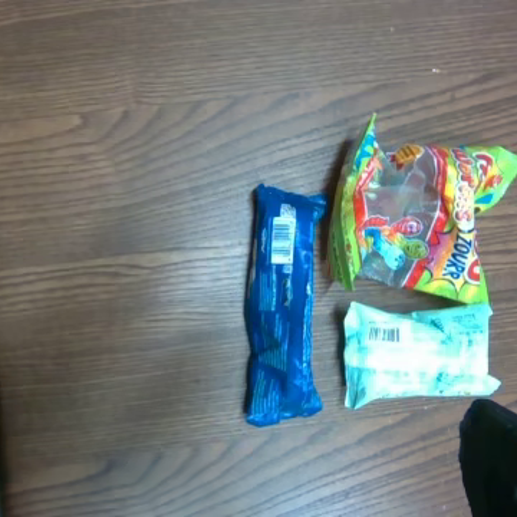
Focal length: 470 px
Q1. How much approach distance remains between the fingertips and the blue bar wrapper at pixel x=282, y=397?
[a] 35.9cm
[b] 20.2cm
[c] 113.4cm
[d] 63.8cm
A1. b

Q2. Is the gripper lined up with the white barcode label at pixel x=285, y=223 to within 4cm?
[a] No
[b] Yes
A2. a

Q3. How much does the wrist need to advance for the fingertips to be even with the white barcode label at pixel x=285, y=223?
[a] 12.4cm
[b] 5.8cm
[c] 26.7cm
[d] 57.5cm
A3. c

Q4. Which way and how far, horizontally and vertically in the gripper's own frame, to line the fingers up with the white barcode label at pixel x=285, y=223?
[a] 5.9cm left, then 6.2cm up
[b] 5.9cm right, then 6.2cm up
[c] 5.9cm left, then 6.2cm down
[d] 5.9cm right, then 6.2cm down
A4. d

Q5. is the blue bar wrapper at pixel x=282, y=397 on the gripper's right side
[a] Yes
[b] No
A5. a

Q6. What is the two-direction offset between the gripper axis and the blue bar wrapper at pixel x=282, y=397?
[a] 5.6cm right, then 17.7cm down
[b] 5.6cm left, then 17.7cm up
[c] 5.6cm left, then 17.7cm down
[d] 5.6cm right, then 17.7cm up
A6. a

